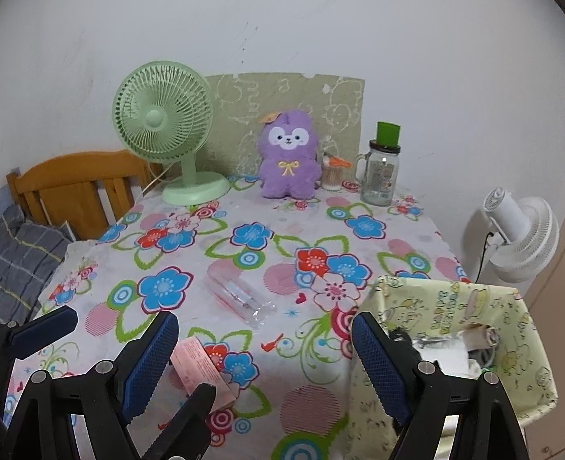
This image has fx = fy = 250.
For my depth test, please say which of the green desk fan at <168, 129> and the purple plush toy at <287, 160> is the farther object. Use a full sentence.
Of the pair the green desk fan at <168, 129> and the purple plush toy at <287, 160>, the one farther out is the purple plush toy.
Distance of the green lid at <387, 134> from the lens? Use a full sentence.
As far as I can tell, the green lid at <387, 134> is 47.3 centimeters from the camera.
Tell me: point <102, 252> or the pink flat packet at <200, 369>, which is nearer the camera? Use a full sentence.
Of the two, point <102, 252> and the pink flat packet at <200, 369>, the one nearest the camera is the pink flat packet at <200, 369>.
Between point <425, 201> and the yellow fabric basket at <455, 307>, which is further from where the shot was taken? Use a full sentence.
Of the yellow fabric basket at <455, 307> and point <425, 201>, the camera is farther from point <425, 201>.
